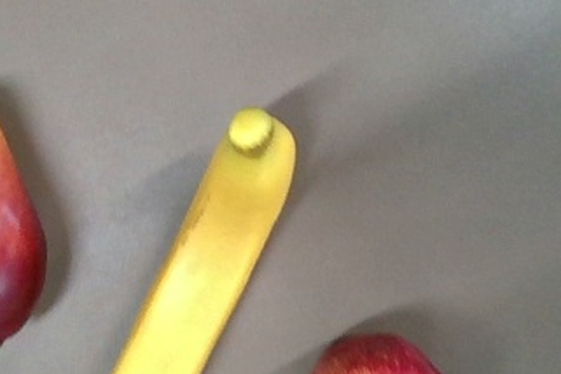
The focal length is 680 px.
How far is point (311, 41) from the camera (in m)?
0.333
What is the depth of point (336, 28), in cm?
33.2
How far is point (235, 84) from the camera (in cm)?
33.8
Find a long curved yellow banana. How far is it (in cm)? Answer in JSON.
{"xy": [194, 296], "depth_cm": 30.6}
